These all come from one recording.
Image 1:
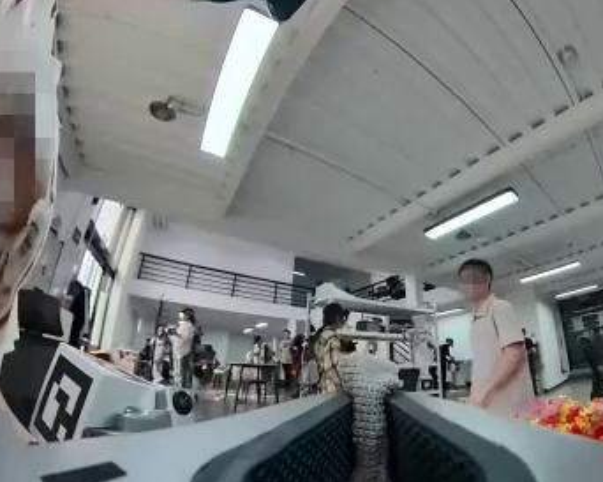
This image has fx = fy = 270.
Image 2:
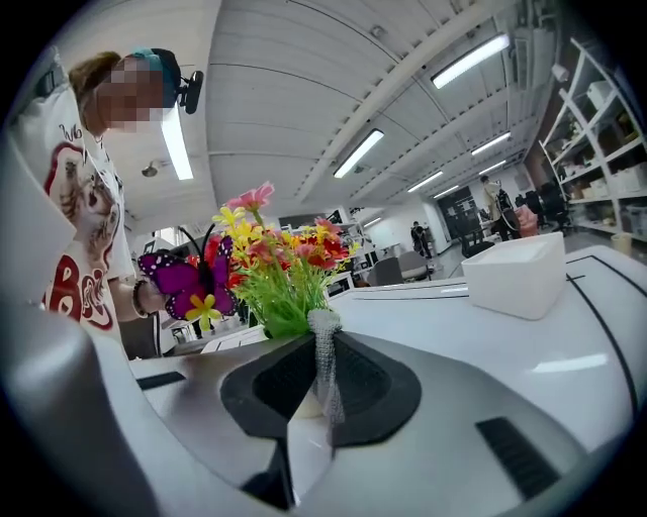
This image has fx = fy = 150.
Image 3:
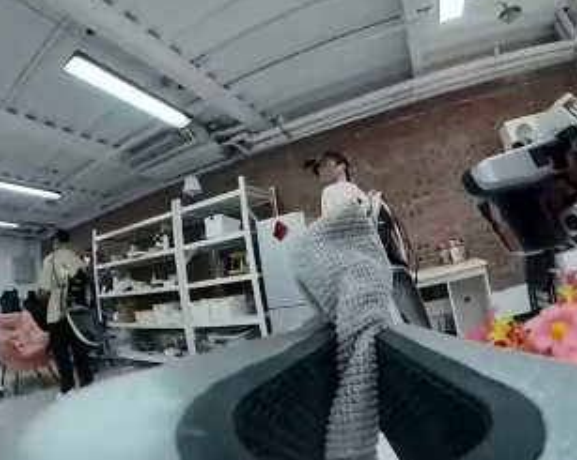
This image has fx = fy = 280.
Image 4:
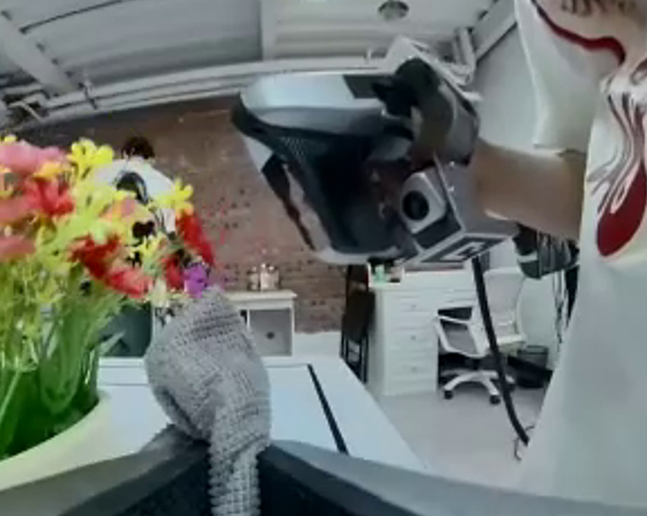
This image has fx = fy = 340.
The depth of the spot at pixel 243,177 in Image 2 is 2.48m.
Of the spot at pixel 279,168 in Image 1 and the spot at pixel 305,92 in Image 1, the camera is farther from the spot at pixel 279,168 in Image 1.
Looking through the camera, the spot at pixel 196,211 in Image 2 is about 2.62m away.
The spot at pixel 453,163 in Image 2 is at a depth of 3.56m.
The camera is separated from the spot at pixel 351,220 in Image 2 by 4.53m.
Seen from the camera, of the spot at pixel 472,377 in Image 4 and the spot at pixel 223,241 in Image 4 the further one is the spot at pixel 223,241 in Image 4.
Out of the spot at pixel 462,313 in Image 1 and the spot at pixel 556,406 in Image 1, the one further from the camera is the spot at pixel 462,313 in Image 1.
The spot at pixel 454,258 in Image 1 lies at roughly 4.27m from the camera.
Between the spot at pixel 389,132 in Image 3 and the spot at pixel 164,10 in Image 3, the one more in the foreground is the spot at pixel 164,10 in Image 3.
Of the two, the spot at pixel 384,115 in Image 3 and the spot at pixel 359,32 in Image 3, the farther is the spot at pixel 384,115 in Image 3.
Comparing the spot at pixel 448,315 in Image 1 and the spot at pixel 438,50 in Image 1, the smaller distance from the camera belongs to the spot at pixel 438,50 in Image 1.
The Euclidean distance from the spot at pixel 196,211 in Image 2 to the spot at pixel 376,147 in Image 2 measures 4.05m.
